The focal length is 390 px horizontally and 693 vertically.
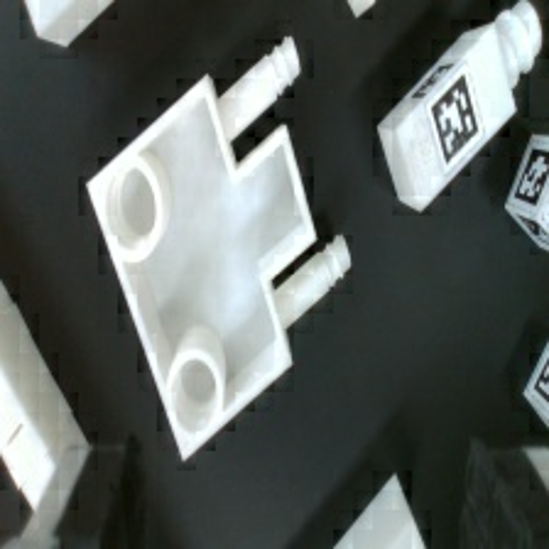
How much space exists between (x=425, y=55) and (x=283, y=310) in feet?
0.40

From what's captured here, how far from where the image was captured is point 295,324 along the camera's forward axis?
249mm

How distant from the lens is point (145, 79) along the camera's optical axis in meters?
0.22

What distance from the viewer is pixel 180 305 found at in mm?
238

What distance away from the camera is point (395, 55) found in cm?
23.3

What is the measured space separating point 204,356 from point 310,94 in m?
0.11

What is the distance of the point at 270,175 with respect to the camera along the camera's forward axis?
9.17 inches

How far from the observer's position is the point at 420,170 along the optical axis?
0.21m

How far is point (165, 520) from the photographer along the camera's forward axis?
259 mm

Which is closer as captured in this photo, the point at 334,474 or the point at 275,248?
the point at 275,248

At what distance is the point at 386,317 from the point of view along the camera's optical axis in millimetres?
253

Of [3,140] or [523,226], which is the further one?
[523,226]

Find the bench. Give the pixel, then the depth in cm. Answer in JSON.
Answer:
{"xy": [393, 405], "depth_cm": 26.1}

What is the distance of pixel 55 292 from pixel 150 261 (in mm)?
59

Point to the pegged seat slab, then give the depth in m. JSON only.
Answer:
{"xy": [209, 258], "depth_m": 0.236}

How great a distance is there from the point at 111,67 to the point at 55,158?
0.147 ft

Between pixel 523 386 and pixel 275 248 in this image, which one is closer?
pixel 275 248

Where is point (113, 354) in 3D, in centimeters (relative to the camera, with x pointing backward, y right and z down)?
(-24.2, -10.3, 2.9)

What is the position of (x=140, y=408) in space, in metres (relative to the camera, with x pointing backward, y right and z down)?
(-0.248, -0.088, 0.050)
